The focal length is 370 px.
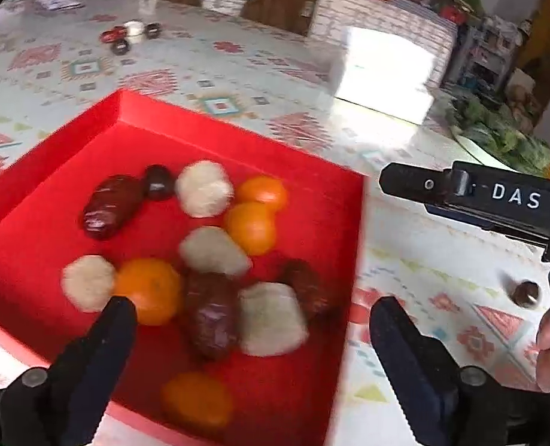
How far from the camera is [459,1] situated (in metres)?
2.269

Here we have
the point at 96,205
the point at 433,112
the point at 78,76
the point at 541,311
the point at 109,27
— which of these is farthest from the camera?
the point at 433,112

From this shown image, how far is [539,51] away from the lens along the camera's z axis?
2.808 metres

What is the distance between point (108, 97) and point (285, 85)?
26.8 cm

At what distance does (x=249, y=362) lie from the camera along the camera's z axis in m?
0.192

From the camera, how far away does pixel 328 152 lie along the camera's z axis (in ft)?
1.247

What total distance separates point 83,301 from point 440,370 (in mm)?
168

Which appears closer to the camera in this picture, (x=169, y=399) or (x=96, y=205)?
(x=169, y=399)

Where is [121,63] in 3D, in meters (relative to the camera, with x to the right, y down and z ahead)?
(-0.195, -0.203, 0.410)

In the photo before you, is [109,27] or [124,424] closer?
[124,424]

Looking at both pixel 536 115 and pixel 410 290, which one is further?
pixel 536 115

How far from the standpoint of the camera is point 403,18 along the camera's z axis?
2.835 ft

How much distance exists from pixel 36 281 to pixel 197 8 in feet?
2.371

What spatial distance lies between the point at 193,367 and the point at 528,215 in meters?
0.172

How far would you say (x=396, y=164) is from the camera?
200mm

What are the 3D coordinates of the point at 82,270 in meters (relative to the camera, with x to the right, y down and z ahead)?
(-0.104, 0.027, 0.180)

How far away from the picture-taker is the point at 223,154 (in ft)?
1.031

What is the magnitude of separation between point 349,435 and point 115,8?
0.769 metres

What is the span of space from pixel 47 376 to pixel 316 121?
1.317 feet

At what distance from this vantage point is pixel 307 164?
301 millimetres

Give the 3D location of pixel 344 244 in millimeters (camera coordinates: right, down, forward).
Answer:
(52, 17, 272)

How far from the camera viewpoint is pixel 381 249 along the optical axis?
0.965 ft

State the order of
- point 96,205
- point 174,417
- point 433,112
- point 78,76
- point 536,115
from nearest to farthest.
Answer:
1. point 174,417
2. point 96,205
3. point 78,76
4. point 433,112
5. point 536,115
